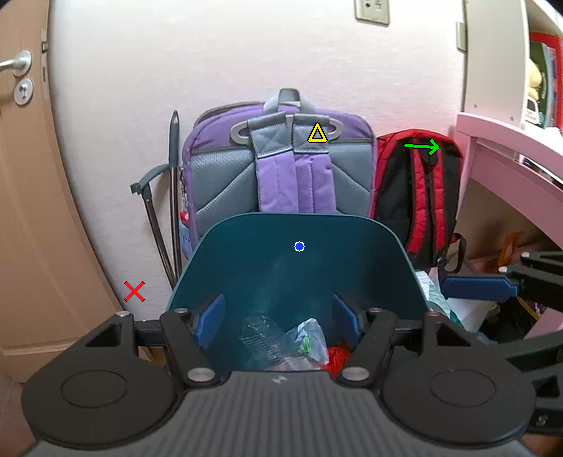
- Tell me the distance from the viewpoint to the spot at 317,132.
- 0.337 m
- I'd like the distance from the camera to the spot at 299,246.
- 0.357 m
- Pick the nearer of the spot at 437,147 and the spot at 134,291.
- the spot at 437,147
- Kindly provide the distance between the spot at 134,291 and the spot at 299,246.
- 0.602 m
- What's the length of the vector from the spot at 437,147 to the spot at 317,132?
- 0.369 m
